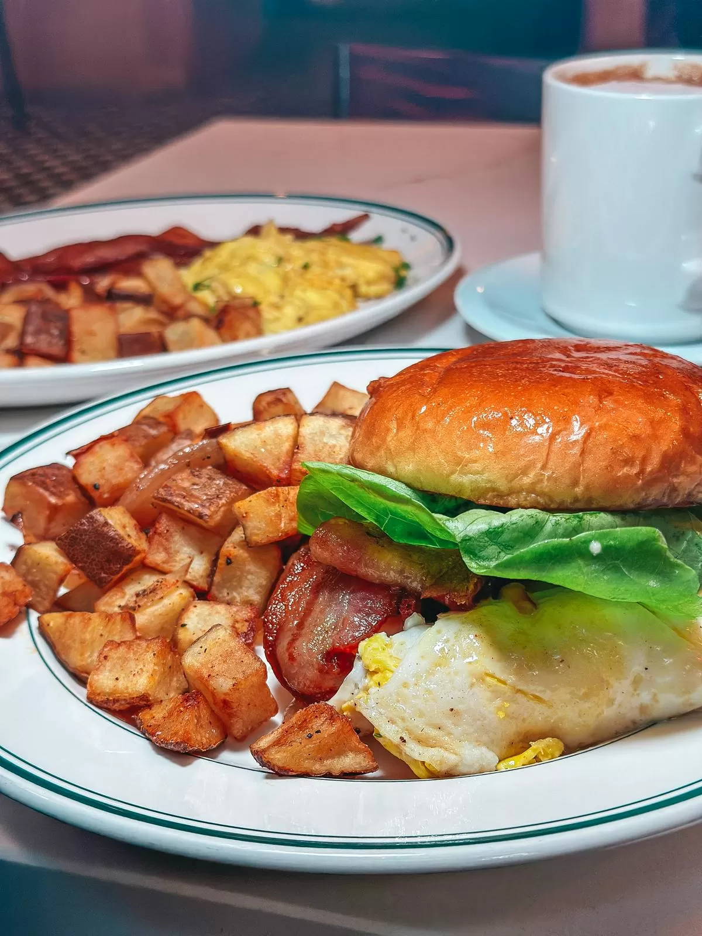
Input: If I'm looking through this camera, how far away is the bacon strip near (396, 563)?
Output: 0.438 m
Input: If I'm looking through this camera, how far away is the diced fried potato near (315, 745)?
Output: 0.402 m
Input: If I'm looking through this camera, how far away is the spot at (209, 733)?
Output: 0.419 m
Input: If I'm looking through this camera, how far away is the blurred background chair near (436, 84)?
Output: 1.893 m
Input: If I'm looking through this camera, how far away is the sliced onion near (162, 474)?
Output: 0.515 m
